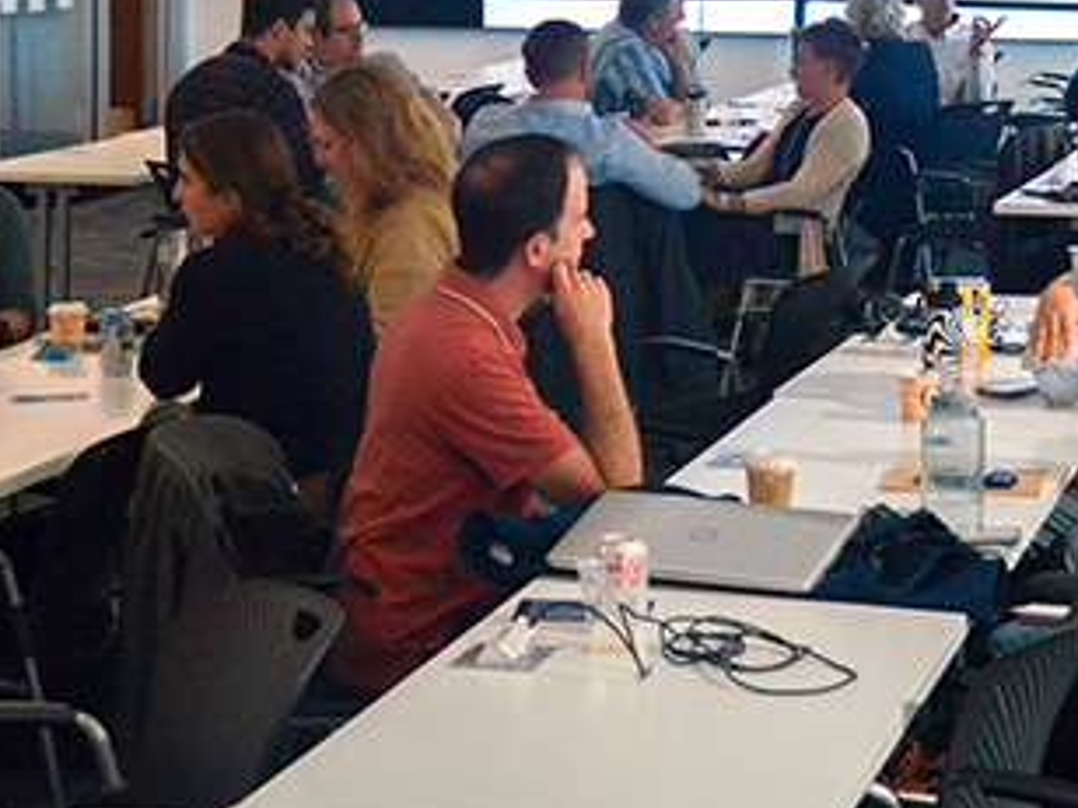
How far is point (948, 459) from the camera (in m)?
3.97
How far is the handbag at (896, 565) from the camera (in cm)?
347.3
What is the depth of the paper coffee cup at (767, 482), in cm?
386.7
